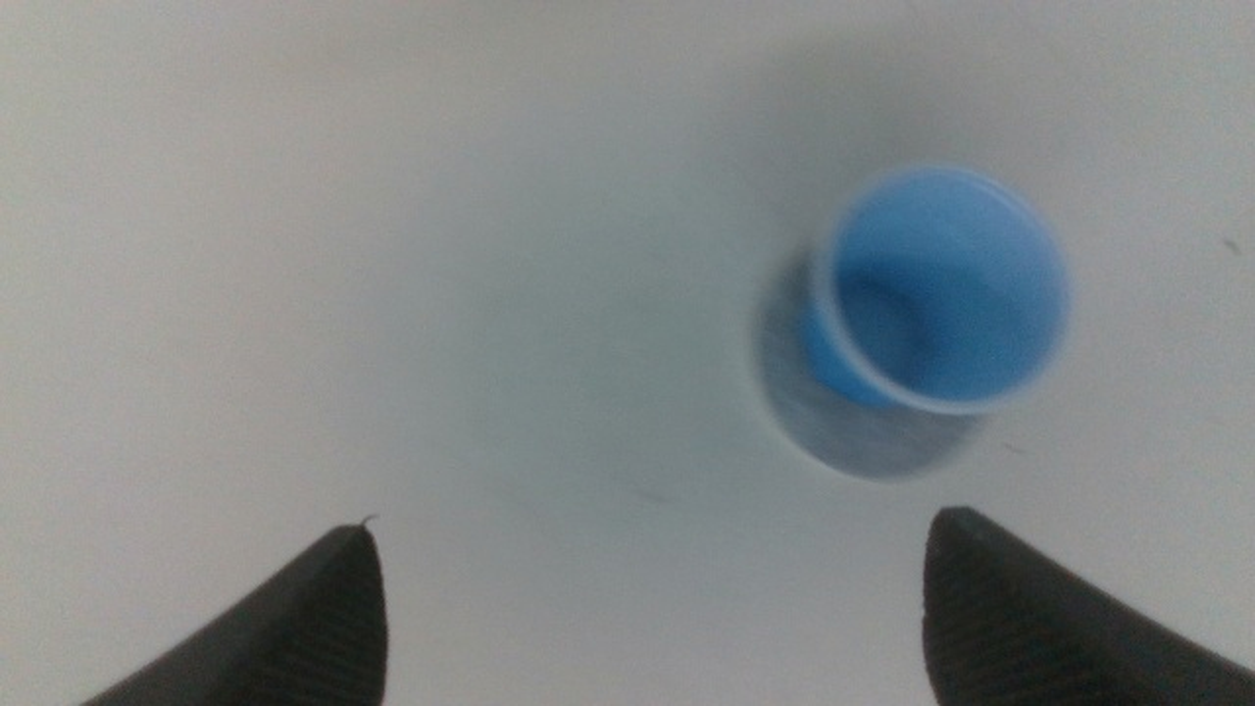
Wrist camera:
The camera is 32.0 cm above the work surface.
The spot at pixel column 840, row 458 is 0.0 cm above the work surface.
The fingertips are 19.8 cm off the work surface.
